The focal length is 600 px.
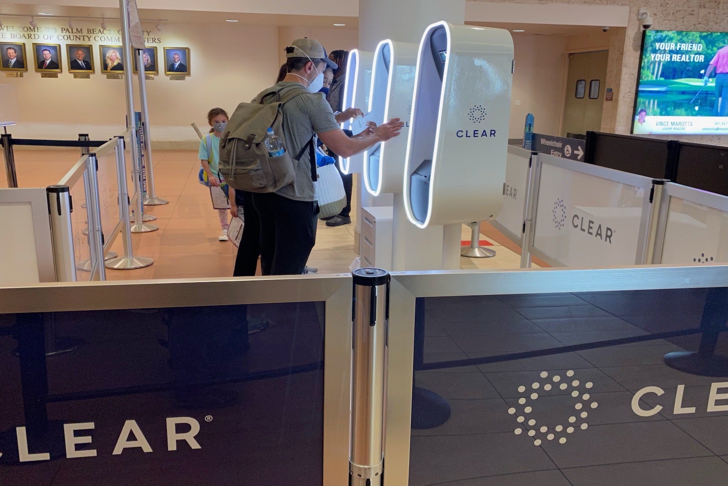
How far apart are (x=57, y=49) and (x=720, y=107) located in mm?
14144

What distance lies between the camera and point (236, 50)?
46.0 ft

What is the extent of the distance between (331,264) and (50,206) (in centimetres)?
313

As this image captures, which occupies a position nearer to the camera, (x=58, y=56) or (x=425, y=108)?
(x=425, y=108)

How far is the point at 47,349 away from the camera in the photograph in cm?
106

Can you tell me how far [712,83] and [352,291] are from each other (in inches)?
511

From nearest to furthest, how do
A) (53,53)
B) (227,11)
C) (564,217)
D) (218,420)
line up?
(218,420)
(564,217)
(227,11)
(53,53)

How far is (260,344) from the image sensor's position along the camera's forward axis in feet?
3.70

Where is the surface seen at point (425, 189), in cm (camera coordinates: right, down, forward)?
(32, -28, 310)

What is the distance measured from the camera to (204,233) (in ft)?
19.9

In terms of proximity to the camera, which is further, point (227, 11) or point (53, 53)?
point (53, 53)

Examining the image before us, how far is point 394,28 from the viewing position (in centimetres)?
434

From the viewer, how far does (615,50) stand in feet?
37.3

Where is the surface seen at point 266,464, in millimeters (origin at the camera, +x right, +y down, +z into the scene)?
(-197, 448, 1216)

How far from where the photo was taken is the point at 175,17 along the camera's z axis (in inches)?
478

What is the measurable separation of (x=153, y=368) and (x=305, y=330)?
0.94 feet

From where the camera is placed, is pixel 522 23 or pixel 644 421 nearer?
pixel 644 421

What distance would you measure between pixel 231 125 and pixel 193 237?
339 cm

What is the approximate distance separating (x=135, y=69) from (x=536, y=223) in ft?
39.5

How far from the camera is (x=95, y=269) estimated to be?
3176 mm

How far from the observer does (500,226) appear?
528 centimetres

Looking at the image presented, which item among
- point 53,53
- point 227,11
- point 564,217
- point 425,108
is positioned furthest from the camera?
point 53,53

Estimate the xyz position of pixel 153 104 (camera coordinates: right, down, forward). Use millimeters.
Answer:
(-4976, -3253, 14164)
